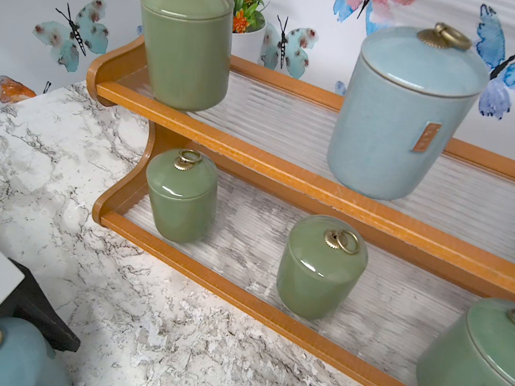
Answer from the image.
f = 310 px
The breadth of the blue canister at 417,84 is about 73 millimetres.
